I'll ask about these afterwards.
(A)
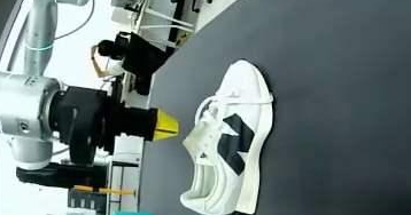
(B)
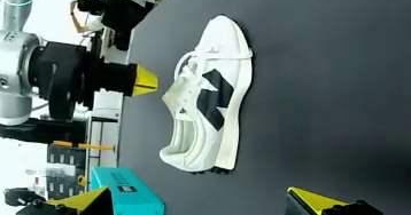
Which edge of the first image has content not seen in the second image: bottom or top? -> Top.
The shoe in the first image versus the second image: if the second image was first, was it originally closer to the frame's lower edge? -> No.
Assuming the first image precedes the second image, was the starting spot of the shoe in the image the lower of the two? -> Yes.
